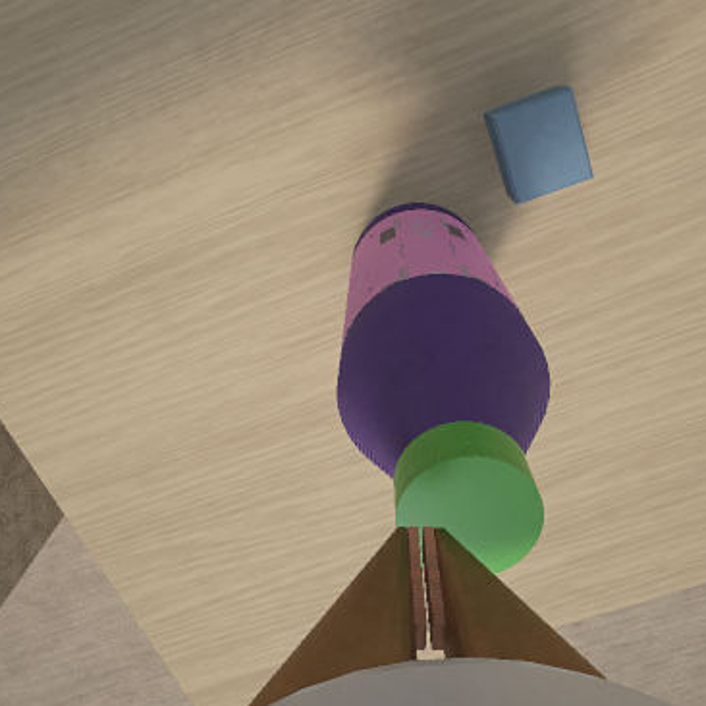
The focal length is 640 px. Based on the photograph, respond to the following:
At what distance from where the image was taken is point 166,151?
270 mm

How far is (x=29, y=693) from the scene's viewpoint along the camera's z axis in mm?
1662

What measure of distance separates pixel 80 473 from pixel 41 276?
10.6cm

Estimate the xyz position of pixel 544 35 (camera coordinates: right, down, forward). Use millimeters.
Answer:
(78, -129, 244)

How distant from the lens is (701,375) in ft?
1.00

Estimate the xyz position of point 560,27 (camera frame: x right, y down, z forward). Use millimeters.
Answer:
(84, -132, 243)

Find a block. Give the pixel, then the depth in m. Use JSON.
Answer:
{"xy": [539, 143], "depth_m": 0.241}

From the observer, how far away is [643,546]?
0.35 meters

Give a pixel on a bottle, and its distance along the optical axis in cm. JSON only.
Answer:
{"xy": [444, 382], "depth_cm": 14.8}

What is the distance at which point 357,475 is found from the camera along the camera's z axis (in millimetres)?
336

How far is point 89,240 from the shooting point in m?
0.29

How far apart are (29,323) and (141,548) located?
0.14 m

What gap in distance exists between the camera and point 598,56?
9.73 inches

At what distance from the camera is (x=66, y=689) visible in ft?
5.42
